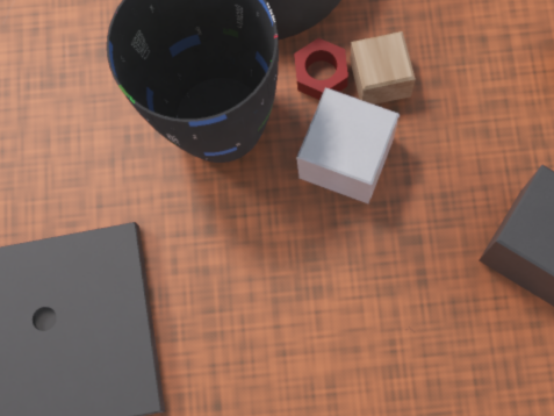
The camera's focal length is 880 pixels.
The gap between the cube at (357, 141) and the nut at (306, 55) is 0.006 metres.
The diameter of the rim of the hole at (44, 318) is 0.011 metres.
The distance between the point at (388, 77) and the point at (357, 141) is 0.041 metres.
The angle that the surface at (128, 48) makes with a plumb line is 4°.
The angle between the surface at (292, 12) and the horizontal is 90°.
